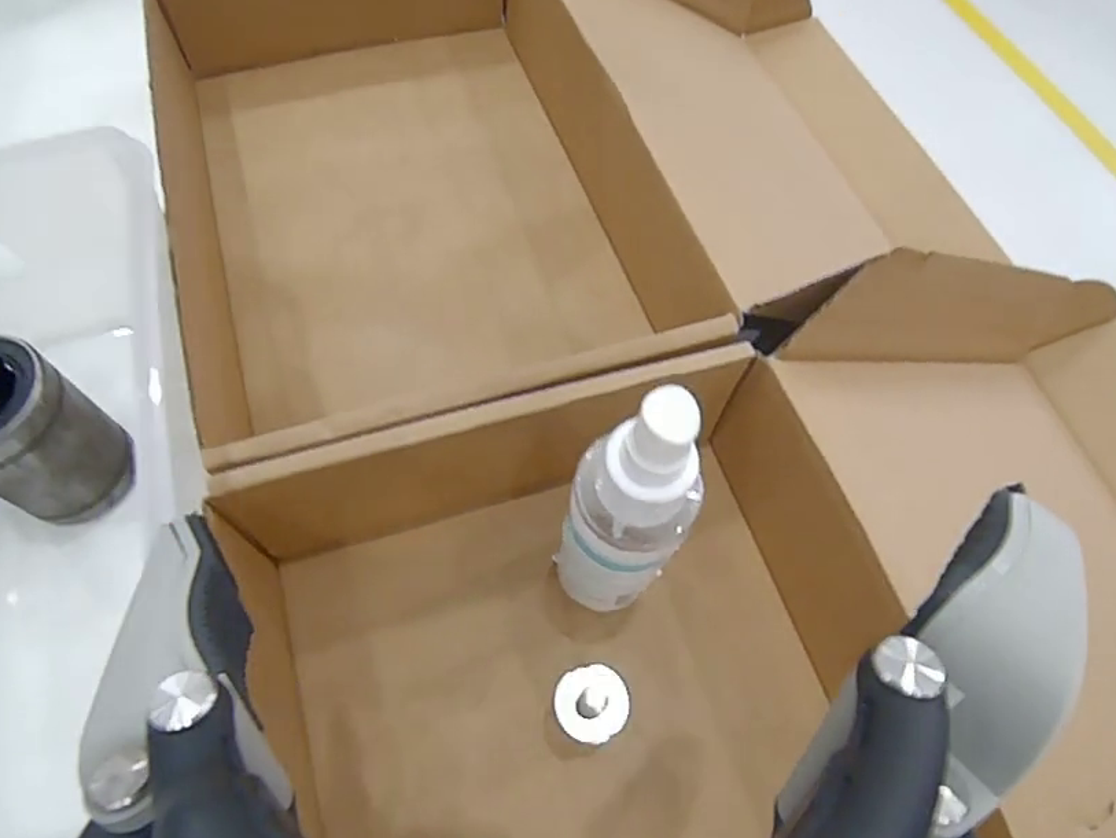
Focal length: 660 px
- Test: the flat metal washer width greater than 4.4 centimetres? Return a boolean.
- False
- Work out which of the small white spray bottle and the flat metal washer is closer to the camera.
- The small white spray bottle.
